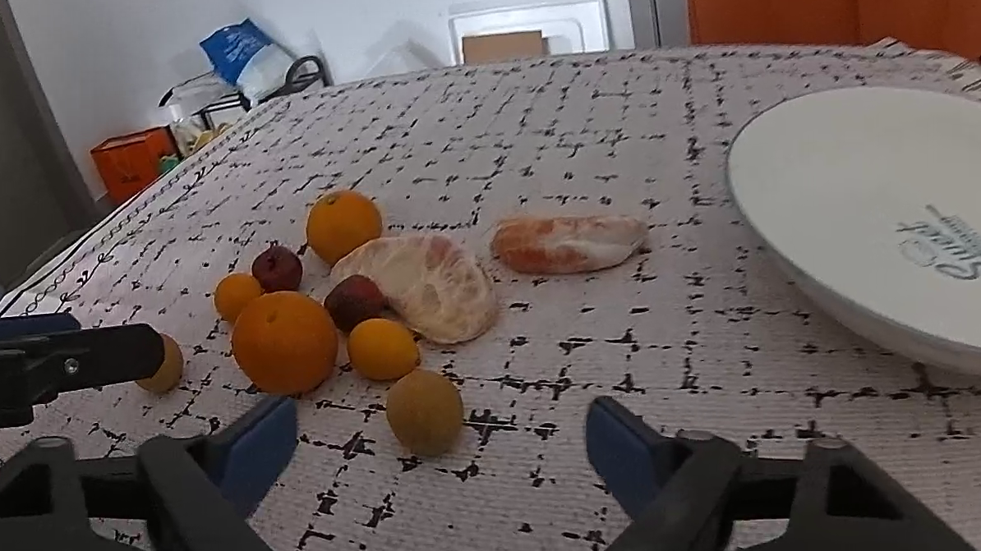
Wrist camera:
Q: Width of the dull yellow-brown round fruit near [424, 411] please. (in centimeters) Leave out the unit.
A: 2.4
